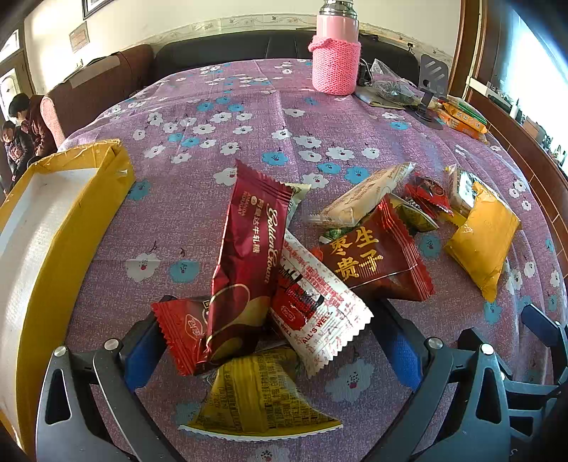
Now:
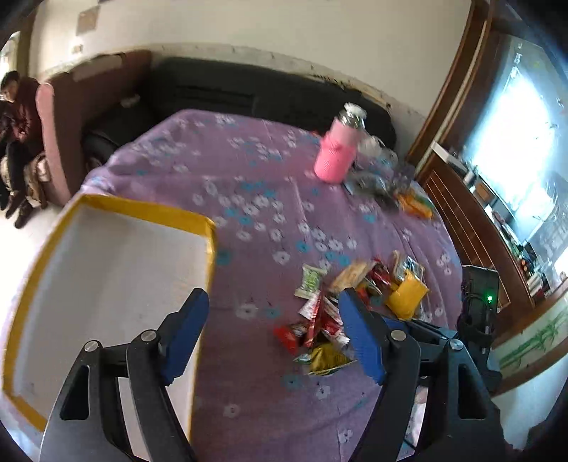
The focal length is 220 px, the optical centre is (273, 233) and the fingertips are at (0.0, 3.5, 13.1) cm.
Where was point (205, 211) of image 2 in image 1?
[142, 144]
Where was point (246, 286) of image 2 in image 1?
[153, 225]
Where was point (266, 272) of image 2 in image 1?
[195, 201]
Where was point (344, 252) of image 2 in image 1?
[357, 162]
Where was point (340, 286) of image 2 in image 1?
[338, 209]
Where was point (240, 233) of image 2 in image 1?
[177, 156]
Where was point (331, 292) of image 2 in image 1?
[317, 223]
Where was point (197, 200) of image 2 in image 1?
[138, 135]
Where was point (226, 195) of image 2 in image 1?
[173, 121]
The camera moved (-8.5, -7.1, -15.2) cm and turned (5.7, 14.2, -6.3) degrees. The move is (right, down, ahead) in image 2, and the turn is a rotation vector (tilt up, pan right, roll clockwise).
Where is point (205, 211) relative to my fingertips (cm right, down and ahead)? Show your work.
In image 1: (142, 144)
Lens distortion: too large to triangulate
Depth by eye ≈ 33.0 cm
Right of the camera ≈ -10.7 cm
Down from the camera ≈ -3.3 cm
Offset = (right, down, depth) − fingertips = (-10.7, -3.3, 33.0) − (0.0, 3.5, 13.1) = (-10.7, -6.8, 19.9) cm
Would the fingertips close on that exact spot? no
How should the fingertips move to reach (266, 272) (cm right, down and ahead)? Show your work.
In image 1: (195, 201)
Lens distortion: small
Without the rotation = (195, 201) rotated by (-5.7, -14.2, 6.3) degrees = (131, 208)
Shift in x = 131 − 266 = -135 px
Pixels from centre = 131 − 273 = -142 px
Depth = (focal length × move right − pixels from centre × move ahead) ÷ shift = (220 × (-8.5) − (-142) × (-15.2)) ÷ (-135) = (-1870 − 2158.4) ÷ (-135) = -4028.4 ÷ (-135) = 29.8 cm
Right of the camera = (x − centre x) × depth ÷ focal length = (266 − 273) × 29.8 ÷ 220 = -0.9 cm
Down from the camera = (y − centre y) × depth ÷ focal length = (272 − 233) × 29.8 ÷ 220 = 5.3 cm
Offset = (right, down, depth) − fingertips = (-0.9, 5.3, 29.8) − (0.0, 3.5, 13.1) = (-0.9, 1.8, 16.7) cm
Would the fingertips close on that exact spot? no
